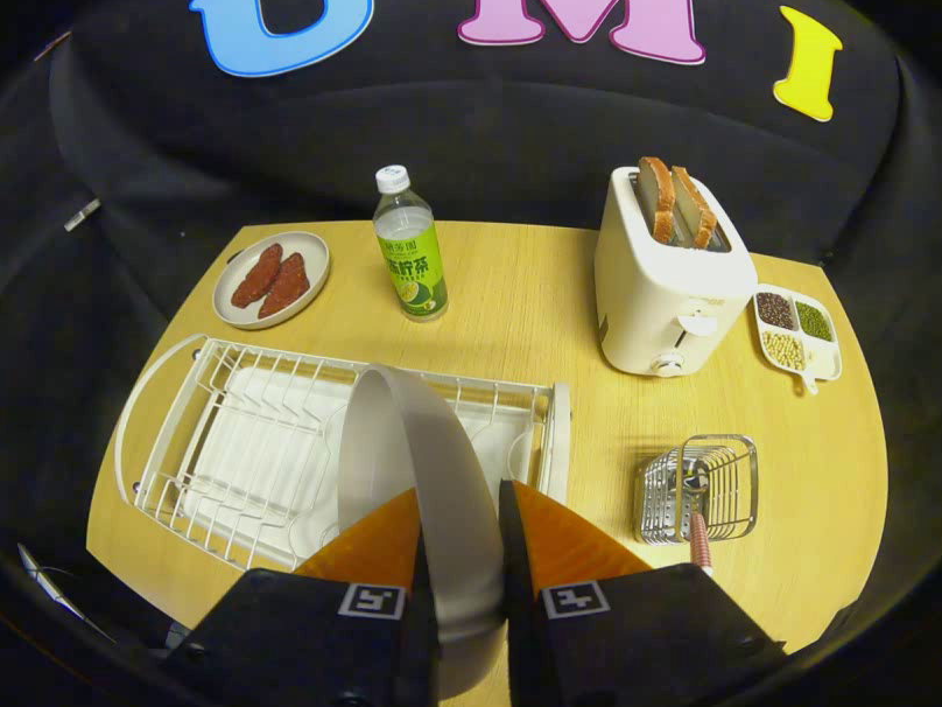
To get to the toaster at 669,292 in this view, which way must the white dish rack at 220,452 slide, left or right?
right
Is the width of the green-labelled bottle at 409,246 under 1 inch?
no
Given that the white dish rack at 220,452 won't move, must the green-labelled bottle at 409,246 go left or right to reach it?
left
